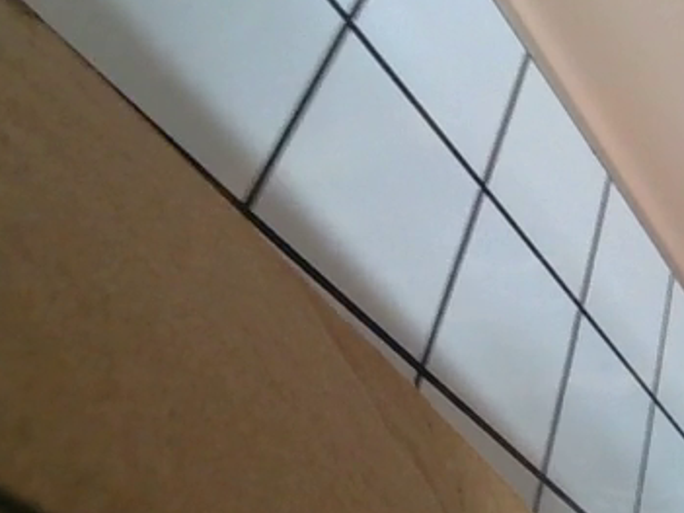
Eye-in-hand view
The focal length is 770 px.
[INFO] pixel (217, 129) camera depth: 0.258 metres
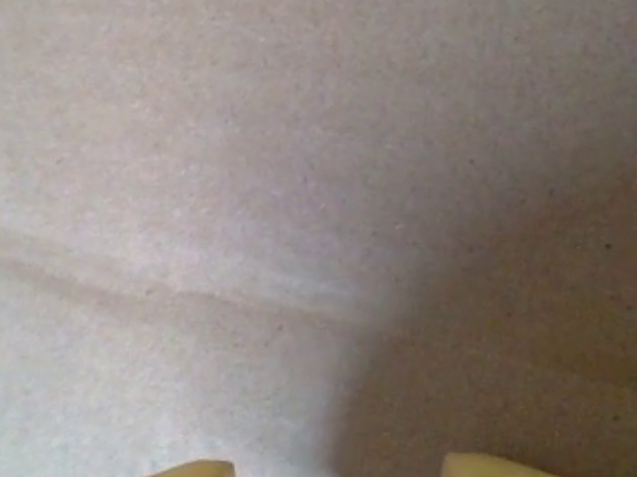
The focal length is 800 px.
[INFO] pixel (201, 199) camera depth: 0.113 metres
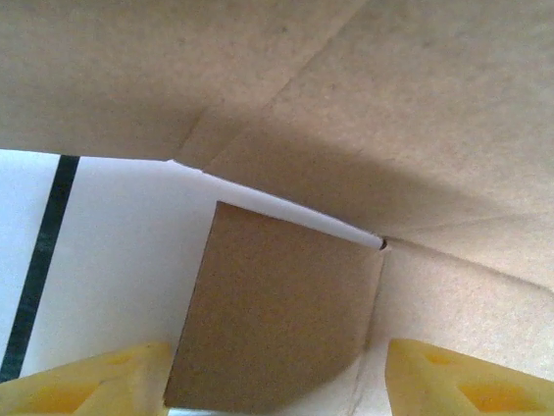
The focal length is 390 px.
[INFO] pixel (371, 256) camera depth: 0.112 metres
